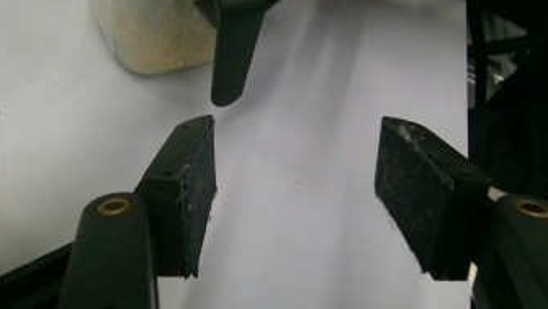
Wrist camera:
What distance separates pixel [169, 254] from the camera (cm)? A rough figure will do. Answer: Approximately 7 cm
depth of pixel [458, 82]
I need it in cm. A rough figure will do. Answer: Approximately 25 cm
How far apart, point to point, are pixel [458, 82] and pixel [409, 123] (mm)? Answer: Approximately 180 mm
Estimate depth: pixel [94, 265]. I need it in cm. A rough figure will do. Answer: Approximately 5 cm
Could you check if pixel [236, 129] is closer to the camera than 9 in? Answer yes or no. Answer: Yes
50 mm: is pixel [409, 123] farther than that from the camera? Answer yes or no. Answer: Yes
